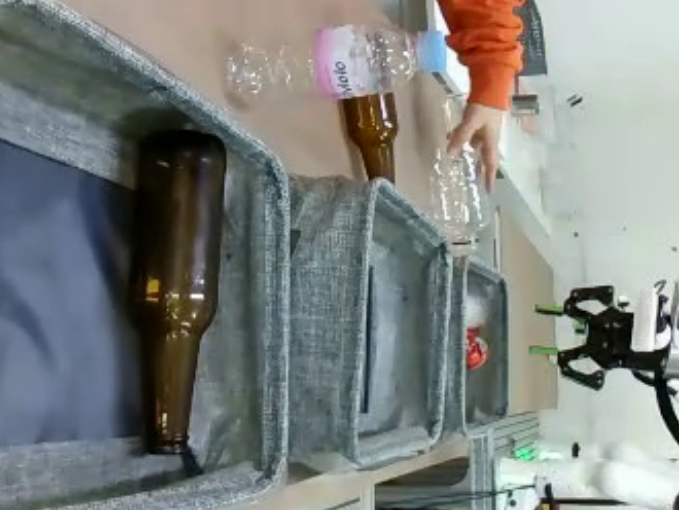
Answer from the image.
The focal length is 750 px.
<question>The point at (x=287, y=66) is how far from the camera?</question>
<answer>Roughly 67.7 centimetres</answer>
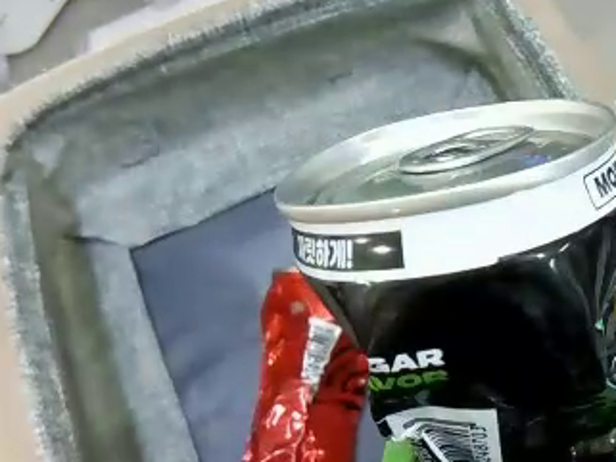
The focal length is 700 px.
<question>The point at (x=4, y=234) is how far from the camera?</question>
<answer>Roughly 25.2 centimetres</answer>
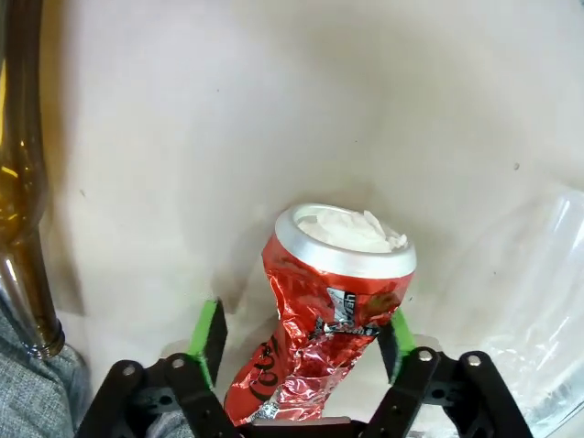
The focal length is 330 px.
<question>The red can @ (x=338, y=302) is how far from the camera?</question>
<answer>Roughly 10.2 centimetres</answer>
